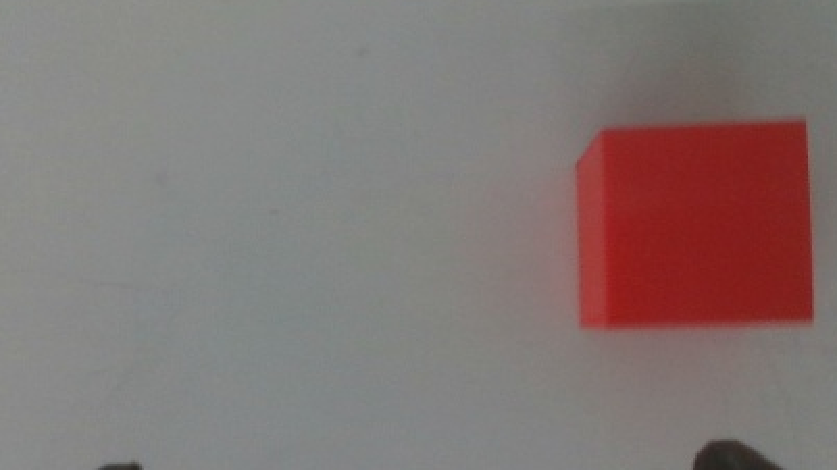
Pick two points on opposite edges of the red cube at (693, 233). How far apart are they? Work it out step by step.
Real size ≈ 4.7 cm
Edges: (690, 126), (696, 326)
Size in pixels = √((696 - 690)² + (326 - 126)²) = 200 px
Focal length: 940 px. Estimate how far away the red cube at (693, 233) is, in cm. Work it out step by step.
Depth = focal length × real size / size in pixels = 940 × 4.7 / 200 = 22.1 cm
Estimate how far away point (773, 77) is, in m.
0.28
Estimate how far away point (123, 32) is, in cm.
28.9
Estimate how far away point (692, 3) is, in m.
0.28
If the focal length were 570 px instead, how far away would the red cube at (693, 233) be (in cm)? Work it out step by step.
Depth = focal length × real size / size in pixels = 570 × 4.7 / 200 = 13.4 cm
